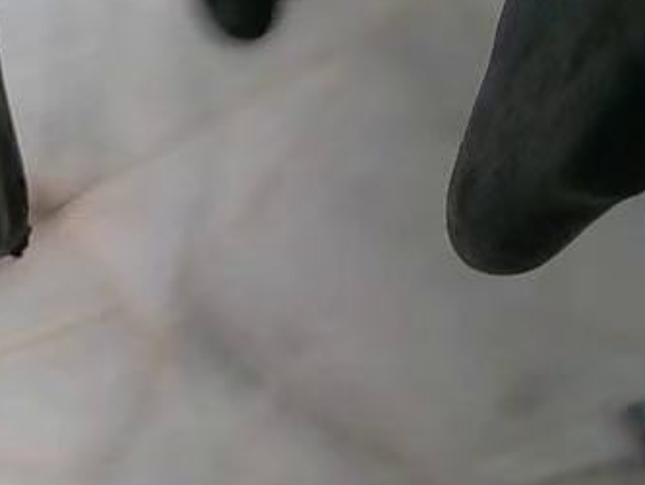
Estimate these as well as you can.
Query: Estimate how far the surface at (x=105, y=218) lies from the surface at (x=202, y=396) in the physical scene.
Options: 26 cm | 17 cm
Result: 17 cm
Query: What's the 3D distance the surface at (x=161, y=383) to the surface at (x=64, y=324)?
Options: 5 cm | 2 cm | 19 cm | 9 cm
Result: 9 cm
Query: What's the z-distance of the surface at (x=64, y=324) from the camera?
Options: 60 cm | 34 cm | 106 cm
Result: 60 cm
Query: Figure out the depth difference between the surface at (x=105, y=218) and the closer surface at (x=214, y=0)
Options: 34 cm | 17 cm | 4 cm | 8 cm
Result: 8 cm
